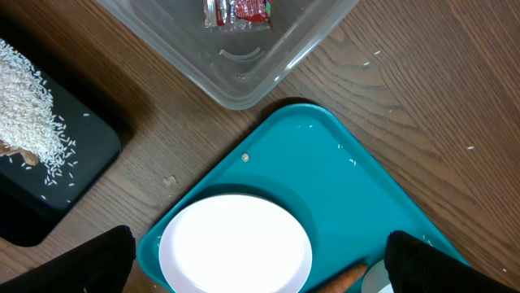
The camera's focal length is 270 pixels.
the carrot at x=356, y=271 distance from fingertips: 0.302 metres
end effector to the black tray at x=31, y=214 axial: 0.176 metres
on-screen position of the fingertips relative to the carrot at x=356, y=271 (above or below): above
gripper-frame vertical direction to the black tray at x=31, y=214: down
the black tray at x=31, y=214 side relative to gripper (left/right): left
